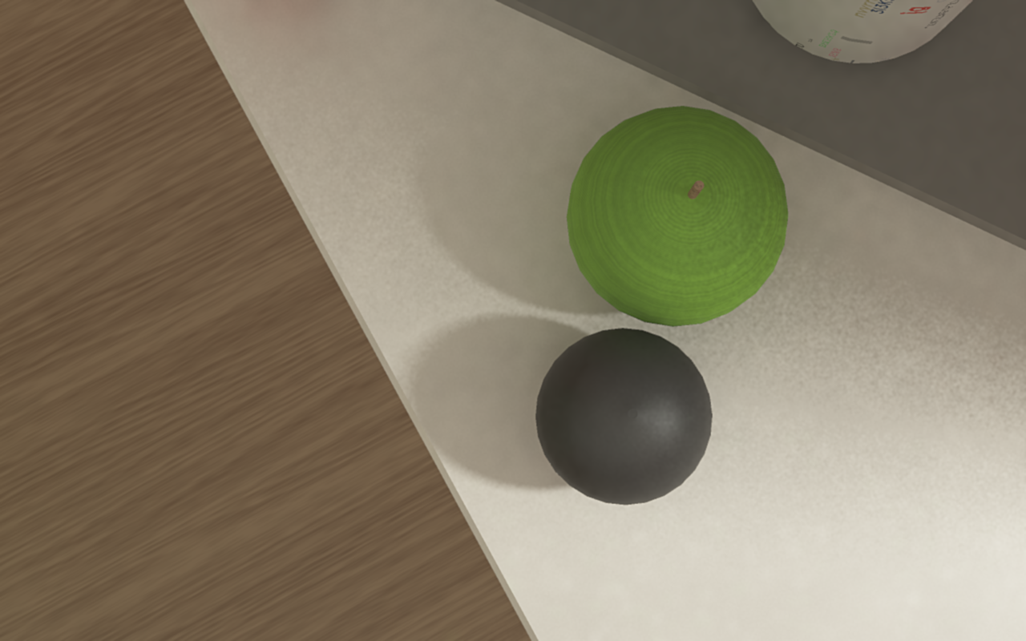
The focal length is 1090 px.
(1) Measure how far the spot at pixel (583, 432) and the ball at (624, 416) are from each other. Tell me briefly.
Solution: 1.2 cm or so.
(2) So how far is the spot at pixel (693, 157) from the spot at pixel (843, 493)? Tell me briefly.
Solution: 11.9 cm or so.
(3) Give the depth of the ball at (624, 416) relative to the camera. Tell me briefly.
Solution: About 28.7 cm from the camera.
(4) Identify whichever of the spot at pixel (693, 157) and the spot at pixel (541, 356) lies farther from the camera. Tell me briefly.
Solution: Looks like the spot at pixel (541, 356).
